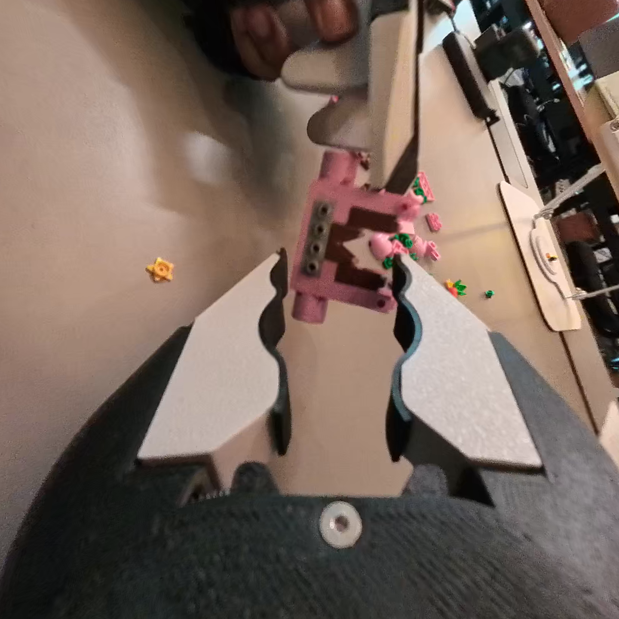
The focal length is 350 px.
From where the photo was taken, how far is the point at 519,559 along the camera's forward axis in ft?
0.15

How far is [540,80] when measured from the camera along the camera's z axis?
162.5cm

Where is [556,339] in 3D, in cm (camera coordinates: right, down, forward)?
(32.7, 3.7, 42.8)

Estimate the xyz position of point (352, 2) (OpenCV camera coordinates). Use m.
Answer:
(0.019, -0.131, 0.136)

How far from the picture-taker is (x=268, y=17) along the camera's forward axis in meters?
0.16

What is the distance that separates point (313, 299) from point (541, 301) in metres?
0.41

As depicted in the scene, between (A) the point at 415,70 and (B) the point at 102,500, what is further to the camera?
(A) the point at 415,70

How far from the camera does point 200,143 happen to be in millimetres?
180

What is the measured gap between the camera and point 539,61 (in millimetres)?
1585

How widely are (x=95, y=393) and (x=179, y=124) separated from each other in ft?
0.43

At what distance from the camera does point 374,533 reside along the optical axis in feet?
0.17

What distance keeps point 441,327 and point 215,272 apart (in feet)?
0.37

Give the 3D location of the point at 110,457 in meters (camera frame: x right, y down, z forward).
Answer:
(-0.035, 0.026, 0.068)

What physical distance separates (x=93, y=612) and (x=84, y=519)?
0.052 feet

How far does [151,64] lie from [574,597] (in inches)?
9.28

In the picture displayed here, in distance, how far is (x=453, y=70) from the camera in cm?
48.5

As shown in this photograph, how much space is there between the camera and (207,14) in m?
0.20

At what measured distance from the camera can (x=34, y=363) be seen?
0.397 feet

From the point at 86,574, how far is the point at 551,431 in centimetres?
7.9
